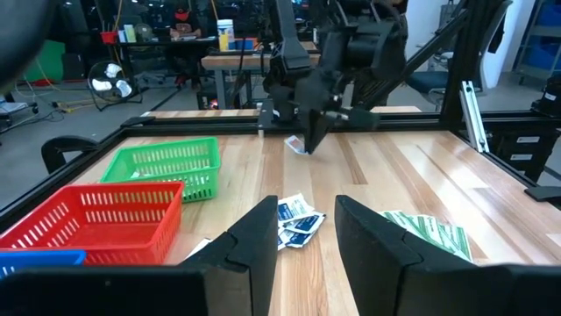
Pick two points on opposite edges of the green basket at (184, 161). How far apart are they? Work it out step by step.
Real size ≈ 15.3 cm
Edge pixels: (101, 181), (219, 167)
Apparent size = sqrt((219 - 101)^2 + (181 - 167)^2) = 119 px
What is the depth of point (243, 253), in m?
0.063
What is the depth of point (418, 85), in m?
2.544
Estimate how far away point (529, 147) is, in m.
0.624
